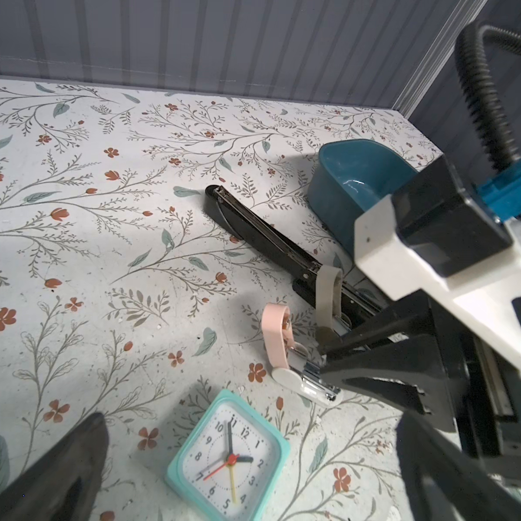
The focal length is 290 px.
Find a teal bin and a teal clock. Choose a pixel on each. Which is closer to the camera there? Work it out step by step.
Teal bin: pixel (359, 172), depth ≈ 46.0 cm
Teal clock: pixel (223, 471), depth ≈ 18.4 cm
Depths: 18.4 < 46.0
Closer: teal clock
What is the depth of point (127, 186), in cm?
33.1
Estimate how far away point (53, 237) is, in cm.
26.7
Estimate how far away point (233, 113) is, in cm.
49.9
